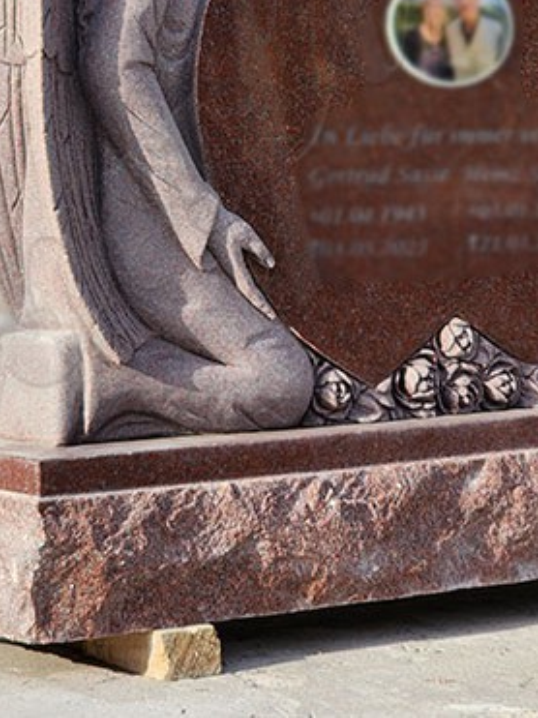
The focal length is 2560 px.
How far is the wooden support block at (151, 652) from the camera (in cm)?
469.1
